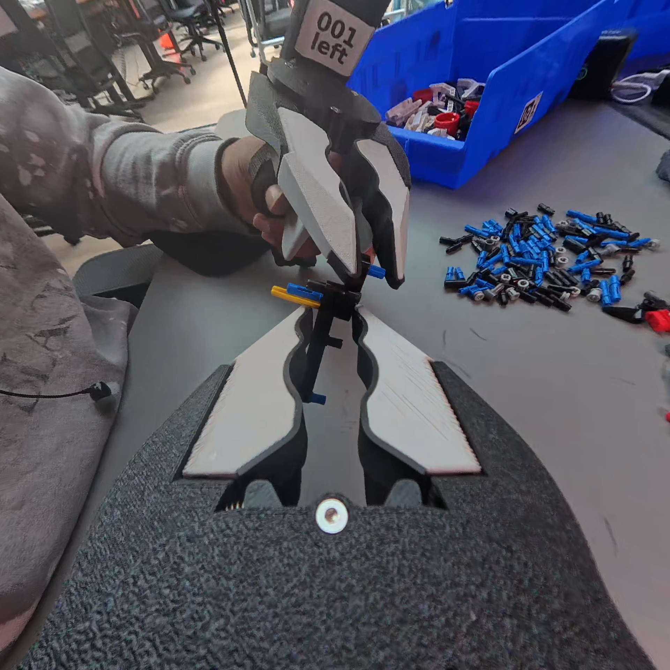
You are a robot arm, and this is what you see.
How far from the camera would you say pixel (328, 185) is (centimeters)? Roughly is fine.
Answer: 12 centimeters
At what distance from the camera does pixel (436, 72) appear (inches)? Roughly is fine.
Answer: 18 inches
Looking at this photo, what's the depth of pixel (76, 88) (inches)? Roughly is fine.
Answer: 95 inches
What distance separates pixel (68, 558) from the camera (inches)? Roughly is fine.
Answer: 7 inches
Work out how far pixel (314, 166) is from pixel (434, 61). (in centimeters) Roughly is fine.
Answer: 49 centimeters
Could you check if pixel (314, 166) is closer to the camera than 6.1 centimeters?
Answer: no
